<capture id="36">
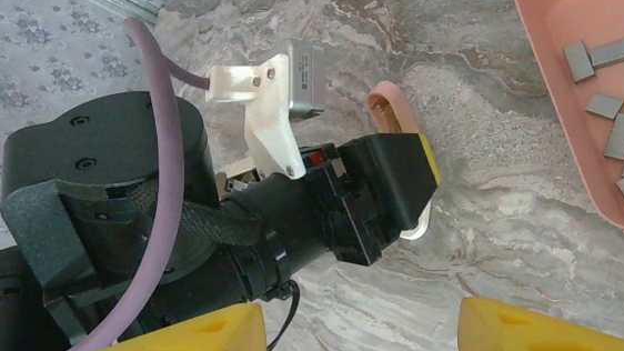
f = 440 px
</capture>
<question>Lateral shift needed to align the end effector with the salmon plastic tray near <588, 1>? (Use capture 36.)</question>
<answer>Right: 15.4 cm</answer>
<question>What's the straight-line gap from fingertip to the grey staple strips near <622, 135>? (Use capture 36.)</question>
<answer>21.9 cm</answer>
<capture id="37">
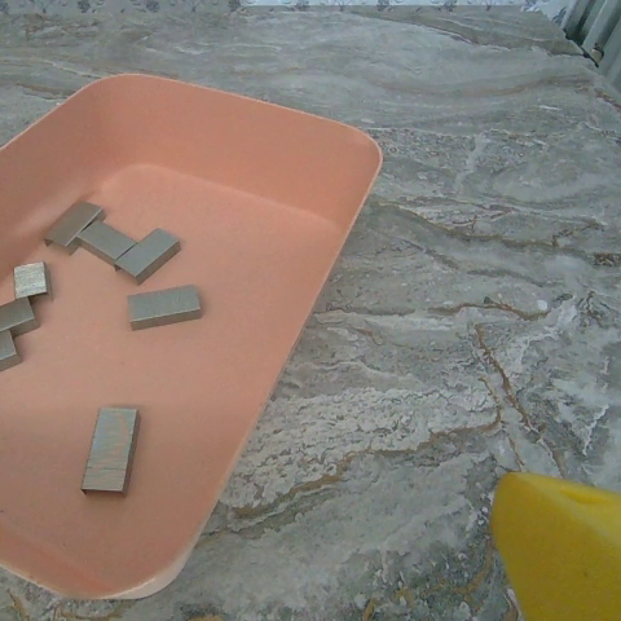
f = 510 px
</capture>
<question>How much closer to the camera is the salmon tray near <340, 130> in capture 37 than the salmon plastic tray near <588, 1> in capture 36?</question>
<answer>8.9 cm</answer>
